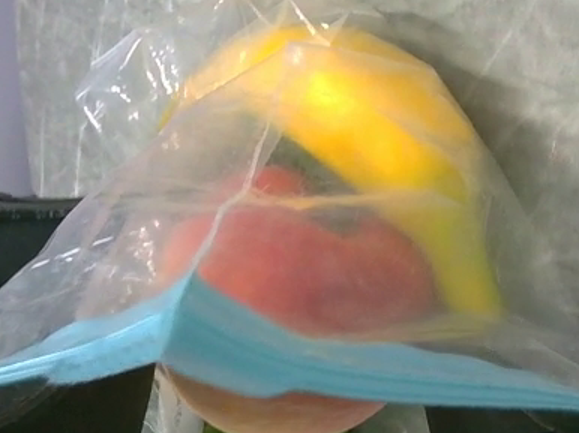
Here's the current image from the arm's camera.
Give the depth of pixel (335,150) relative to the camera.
13.5 centimeters
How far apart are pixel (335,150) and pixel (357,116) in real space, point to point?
1.0 centimeters
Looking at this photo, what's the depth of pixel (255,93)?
14.9 centimeters
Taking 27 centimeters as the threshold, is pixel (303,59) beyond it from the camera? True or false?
False
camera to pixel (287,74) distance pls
14.8 centimeters
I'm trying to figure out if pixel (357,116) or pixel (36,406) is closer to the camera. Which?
Pixel (36,406)
